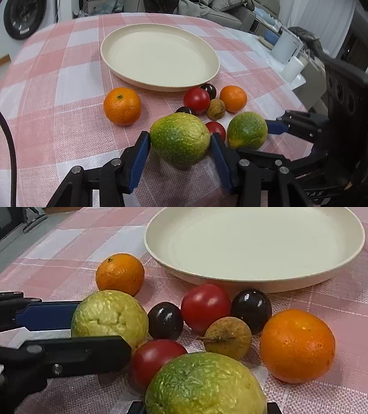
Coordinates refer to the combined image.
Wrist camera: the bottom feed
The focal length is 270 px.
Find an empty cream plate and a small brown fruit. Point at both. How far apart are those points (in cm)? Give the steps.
Empty cream plate: at (360, 238), depth ≈ 17.4 cm
Small brown fruit: at (228, 337), depth ≈ 13.7 cm
Offset in the image plane ≈ 13.6 cm
Depth offset = 17.4 - 13.7 = 3.7 cm
Straight-line distance = sqrt(offset in the image plane^2 + depth offset^2) = sqrt(13.6^2 + 3.7^2) = 14.1 cm
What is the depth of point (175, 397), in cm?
9.3
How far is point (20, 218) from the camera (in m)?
1.773
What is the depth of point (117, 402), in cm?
14.8
